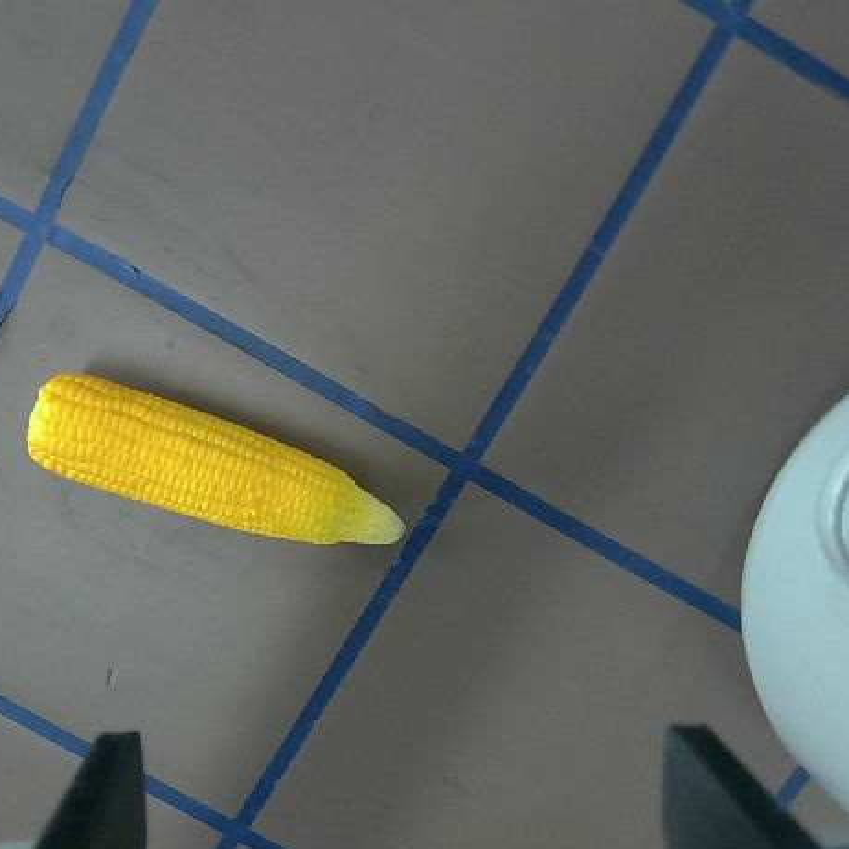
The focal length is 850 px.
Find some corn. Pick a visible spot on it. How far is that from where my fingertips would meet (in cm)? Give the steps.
Where the fingertips would meet: pixel (395, 749), depth: about 16.0 cm
Corn: pixel (127, 441), depth: about 38.6 cm
Forward = object depth - fingertip depth = 38.6 - 16.0 = 22.6 cm
Right of the fingertips: about -10.5 cm
Down from the fingertips: about -5.7 cm
Distance = sqrt(forward^2 + right^2 + down^2) = sqrt(22.6^2 + (-10.5)^2 + (-5.7)^2) = 25.6 cm
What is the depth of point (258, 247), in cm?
41.3
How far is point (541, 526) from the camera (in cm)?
43.1
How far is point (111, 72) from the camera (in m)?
0.401
